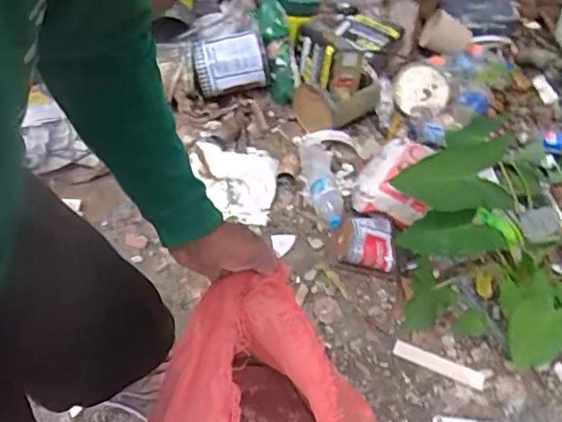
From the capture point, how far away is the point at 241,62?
1.626 m

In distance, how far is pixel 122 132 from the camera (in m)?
0.531

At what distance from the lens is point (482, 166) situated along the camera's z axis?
3.918 feet

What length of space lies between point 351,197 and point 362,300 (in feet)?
0.947

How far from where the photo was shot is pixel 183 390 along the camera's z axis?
0.693 m

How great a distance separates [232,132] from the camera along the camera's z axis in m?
1.626

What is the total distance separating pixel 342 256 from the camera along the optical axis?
139.1 cm

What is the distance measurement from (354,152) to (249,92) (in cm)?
36.7

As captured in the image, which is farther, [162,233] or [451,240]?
[451,240]

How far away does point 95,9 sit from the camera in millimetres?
426

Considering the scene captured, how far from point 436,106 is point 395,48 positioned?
27.6 centimetres

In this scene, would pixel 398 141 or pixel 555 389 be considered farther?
pixel 398 141

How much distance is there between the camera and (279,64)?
168.5cm

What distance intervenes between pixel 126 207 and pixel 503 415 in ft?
3.378

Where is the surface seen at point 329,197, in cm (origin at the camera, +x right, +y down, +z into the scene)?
(12.3, -3.5, 142.9)

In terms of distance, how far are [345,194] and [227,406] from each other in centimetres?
93.4

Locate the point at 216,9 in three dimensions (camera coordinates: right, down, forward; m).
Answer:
(-0.209, -0.659, 1.887)

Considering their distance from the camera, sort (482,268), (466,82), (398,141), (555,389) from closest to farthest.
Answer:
(555,389)
(482,268)
(398,141)
(466,82)

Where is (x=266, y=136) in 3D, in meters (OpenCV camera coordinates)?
(-0.042, -0.221, 1.692)

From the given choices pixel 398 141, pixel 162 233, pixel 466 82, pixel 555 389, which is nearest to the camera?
pixel 162 233

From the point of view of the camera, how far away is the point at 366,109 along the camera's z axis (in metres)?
1.705

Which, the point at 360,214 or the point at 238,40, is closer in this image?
the point at 360,214

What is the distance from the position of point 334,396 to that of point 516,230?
878mm
